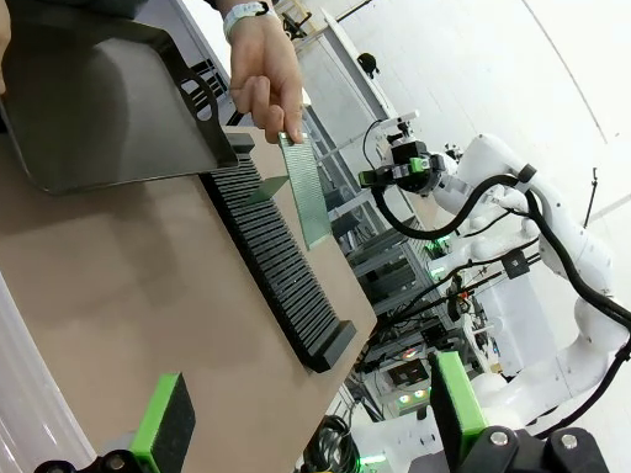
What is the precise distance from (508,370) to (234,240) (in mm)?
2363

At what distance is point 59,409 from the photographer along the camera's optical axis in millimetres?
283

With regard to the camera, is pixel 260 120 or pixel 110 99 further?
pixel 110 99

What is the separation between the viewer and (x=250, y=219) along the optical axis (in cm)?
83.1

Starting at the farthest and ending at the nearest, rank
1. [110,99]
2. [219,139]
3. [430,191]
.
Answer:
1. [430,191]
2. [219,139]
3. [110,99]

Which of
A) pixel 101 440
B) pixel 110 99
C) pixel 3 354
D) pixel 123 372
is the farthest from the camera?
pixel 110 99

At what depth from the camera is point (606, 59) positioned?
3.31 meters

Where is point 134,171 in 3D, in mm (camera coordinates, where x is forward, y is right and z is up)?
(512, -220, 80)

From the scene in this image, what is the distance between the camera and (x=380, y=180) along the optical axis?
0.78 meters

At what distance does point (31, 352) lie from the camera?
0.28 m

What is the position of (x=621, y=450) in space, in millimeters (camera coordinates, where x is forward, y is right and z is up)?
(2577, 2383, -1618)

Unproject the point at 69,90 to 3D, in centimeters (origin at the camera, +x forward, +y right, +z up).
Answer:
(47.7, -30.4, 18.4)

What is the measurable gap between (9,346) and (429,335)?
265.5cm

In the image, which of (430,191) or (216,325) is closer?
(216,325)

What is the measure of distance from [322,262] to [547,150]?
355.0 centimetres

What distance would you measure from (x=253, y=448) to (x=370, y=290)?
2.31 metres

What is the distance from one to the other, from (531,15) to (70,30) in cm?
415.0

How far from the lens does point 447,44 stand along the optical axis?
3.79 metres

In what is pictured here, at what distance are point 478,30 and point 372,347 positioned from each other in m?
2.99

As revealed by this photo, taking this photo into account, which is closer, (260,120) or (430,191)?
(260,120)

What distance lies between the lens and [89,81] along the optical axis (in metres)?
0.52

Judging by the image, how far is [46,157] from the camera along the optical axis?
40.5 cm

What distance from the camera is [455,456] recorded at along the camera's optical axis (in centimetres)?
10.6
